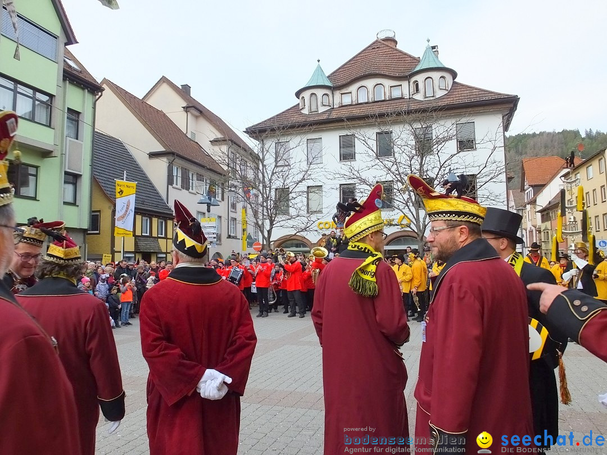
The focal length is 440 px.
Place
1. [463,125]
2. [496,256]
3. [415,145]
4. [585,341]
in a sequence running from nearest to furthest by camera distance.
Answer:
1. [585,341]
2. [496,256]
3. [415,145]
4. [463,125]

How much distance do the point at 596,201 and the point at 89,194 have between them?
45.4 metres

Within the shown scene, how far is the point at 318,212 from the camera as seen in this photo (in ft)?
93.7

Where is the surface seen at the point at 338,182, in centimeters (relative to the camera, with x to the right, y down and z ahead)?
(241, -316, 3042)

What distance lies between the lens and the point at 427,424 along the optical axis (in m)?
2.48

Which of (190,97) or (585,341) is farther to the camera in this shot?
(190,97)

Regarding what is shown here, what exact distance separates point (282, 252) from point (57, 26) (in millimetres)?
15105

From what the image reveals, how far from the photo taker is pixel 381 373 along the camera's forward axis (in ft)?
10.8

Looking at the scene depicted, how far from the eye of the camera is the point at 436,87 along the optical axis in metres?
29.2

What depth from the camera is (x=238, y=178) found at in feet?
84.6

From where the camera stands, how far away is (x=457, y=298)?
89.2 inches

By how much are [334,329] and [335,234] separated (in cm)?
618

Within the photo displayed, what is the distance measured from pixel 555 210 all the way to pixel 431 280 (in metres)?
46.4

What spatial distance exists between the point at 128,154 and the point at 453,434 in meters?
32.2

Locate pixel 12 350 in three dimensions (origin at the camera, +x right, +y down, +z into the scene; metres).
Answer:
(-0.79, 0.33, 1.18)

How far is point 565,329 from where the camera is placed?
1.88m

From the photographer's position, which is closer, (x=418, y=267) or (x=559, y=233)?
(x=559, y=233)

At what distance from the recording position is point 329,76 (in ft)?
116

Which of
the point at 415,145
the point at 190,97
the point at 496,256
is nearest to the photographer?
the point at 496,256

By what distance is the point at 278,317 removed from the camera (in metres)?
15.2

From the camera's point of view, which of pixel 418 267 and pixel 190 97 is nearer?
pixel 418 267

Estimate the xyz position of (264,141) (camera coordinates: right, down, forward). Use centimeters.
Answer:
(-255, -560, 2848)

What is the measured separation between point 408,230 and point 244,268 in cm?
1513
